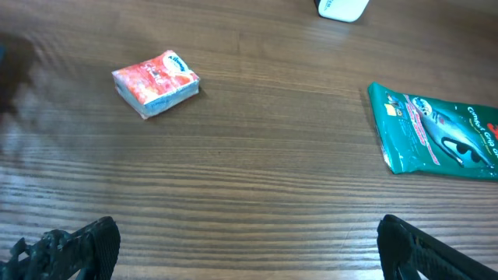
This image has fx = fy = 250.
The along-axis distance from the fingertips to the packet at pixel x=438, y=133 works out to twenty-five centimetres.
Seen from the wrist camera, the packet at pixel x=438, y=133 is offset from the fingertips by twenty-six centimetres right.
